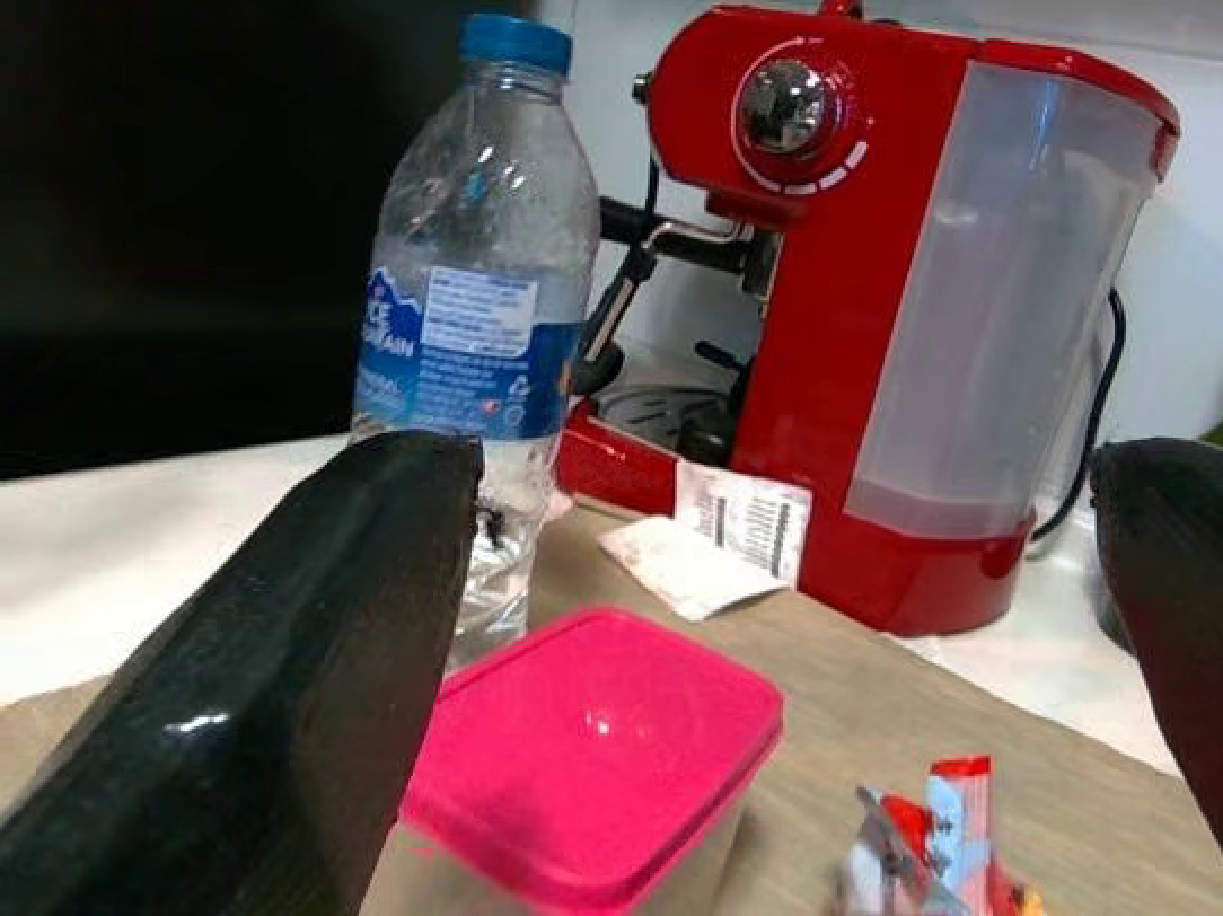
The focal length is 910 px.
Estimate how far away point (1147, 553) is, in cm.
8.9
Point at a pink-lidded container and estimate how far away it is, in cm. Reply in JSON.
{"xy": [592, 752], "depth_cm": 18.8}
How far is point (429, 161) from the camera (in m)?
0.247
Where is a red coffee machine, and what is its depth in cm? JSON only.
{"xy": [903, 321], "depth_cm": 41.7}
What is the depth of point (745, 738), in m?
0.205
